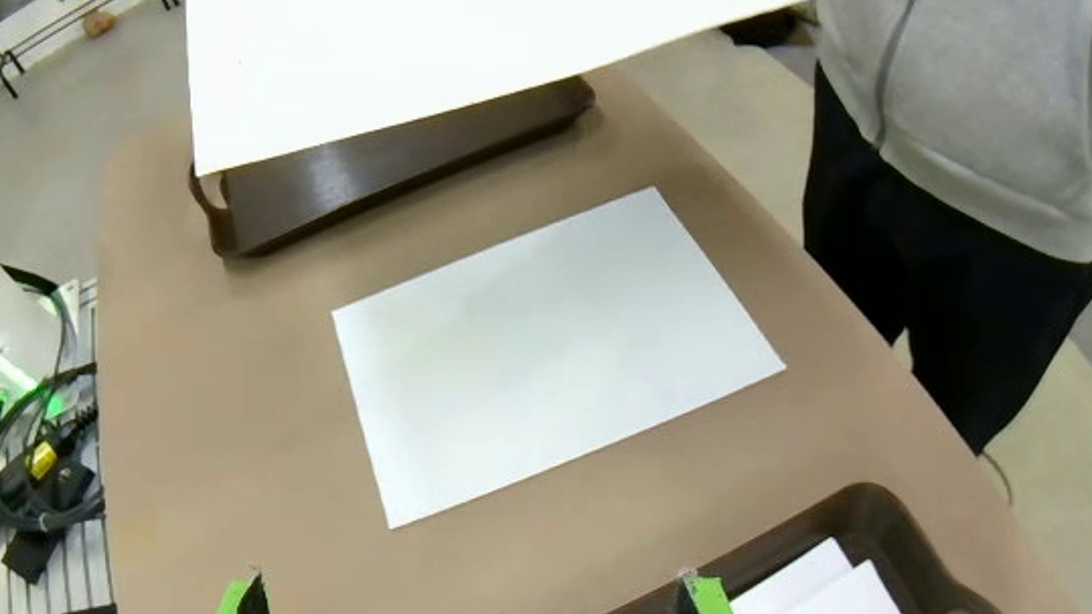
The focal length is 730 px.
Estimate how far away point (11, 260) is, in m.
2.41
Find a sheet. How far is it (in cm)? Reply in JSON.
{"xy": [594, 327], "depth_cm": 53.8}
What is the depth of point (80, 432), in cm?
78.9
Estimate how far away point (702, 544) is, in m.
0.43
